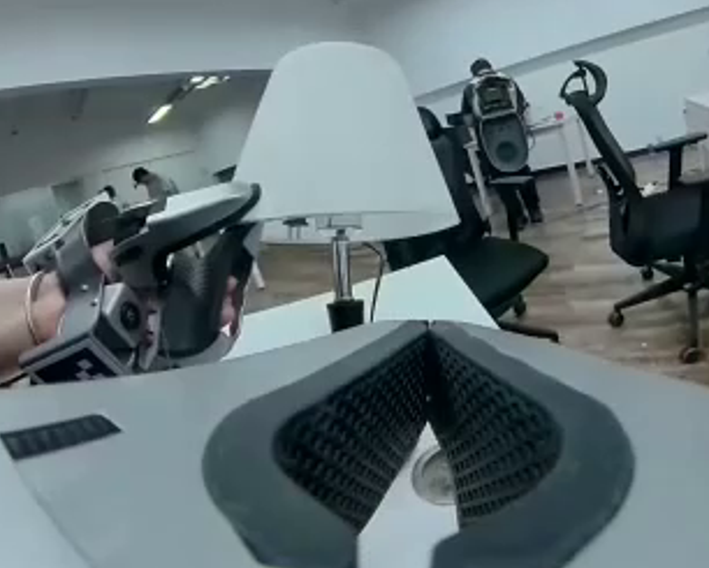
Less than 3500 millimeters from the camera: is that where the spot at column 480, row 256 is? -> Yep
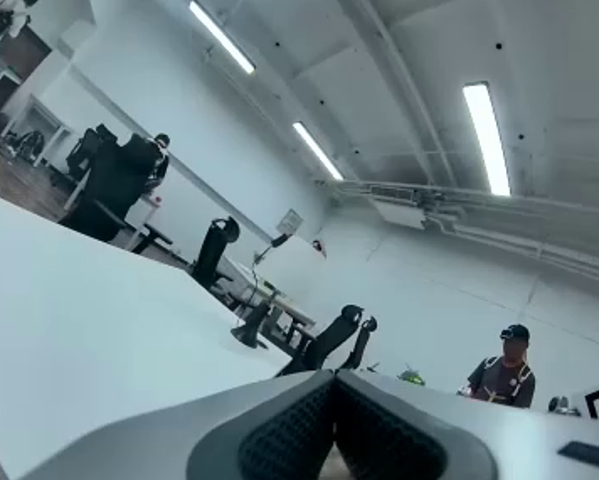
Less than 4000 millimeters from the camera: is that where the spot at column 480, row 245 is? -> Yep
